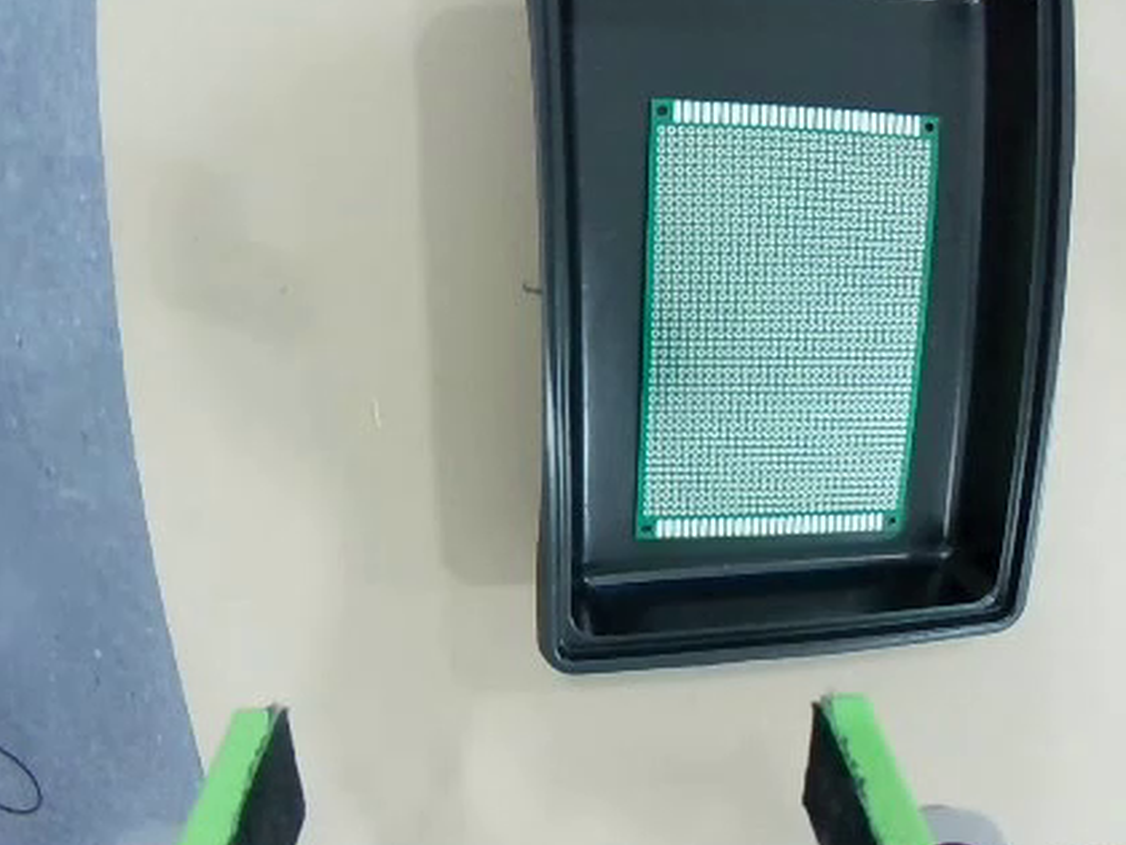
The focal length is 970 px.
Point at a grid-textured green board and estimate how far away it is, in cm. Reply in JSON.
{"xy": [786, 210], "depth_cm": 24.4}
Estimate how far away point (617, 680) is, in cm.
28.6
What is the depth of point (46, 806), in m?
1.298
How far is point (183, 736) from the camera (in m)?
1.267
